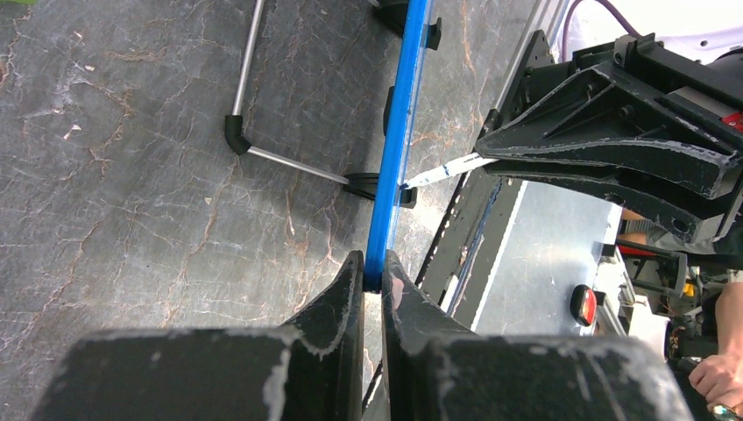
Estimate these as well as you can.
1. Robot, is the marker under 7cm from your finger tips? (yes/no)
No.
